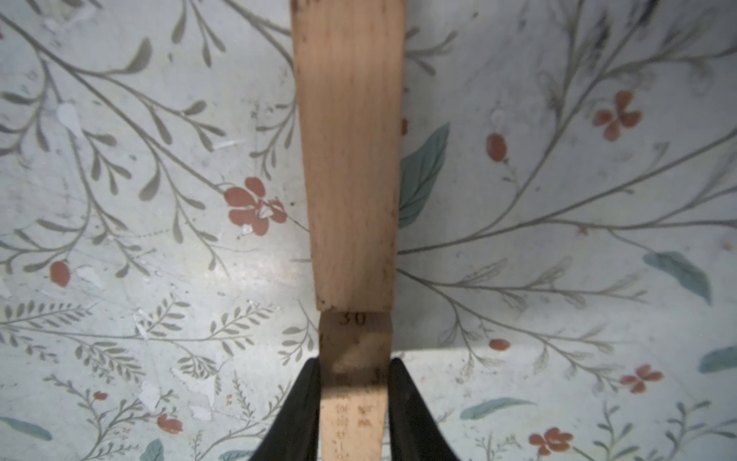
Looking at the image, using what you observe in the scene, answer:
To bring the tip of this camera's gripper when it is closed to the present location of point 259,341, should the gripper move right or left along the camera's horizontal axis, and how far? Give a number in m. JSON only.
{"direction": "left", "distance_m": 0.040}

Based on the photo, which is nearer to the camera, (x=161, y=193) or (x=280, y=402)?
(x=161, y=193)

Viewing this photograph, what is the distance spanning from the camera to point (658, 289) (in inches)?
3.62

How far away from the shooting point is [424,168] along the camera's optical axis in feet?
0.259

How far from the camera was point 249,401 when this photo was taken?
0.118m

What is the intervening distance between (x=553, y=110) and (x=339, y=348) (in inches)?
3.57

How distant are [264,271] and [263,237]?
1.3cm

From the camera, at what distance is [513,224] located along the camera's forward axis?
85 mm

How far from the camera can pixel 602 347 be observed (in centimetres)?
10.2

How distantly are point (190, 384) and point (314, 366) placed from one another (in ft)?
0.227

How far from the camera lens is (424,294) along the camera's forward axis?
3.73 inches

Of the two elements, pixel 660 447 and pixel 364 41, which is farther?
pixel 660 447

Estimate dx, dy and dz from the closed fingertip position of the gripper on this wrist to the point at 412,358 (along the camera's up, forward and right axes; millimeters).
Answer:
(0, 11, 22)

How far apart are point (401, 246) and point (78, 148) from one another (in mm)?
106

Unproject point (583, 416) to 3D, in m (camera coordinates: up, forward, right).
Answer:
(-0.079, 0.115, 0.101)

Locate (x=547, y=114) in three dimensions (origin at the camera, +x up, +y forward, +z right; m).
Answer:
(0.029, 0.073, 0.054)

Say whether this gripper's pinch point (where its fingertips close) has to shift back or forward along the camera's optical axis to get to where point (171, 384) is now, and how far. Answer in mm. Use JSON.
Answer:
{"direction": "forward", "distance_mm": 20}

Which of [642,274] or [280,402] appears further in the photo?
[280,402]

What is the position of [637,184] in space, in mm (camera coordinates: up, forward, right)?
(12, 79, 86)

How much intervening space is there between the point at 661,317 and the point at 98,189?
0.665 ft

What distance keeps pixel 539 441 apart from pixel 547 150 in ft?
0.422

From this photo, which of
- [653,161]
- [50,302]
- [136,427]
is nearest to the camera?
[653,161]

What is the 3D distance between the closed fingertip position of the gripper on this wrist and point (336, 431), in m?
0.021

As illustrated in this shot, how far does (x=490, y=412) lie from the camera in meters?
0.116

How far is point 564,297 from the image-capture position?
3.70 inches

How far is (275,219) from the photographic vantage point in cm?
8.6

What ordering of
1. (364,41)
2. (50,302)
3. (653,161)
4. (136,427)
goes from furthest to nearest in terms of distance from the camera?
1. (136,427)
2. (50,302)
3. (653,161)
4. (364,41)
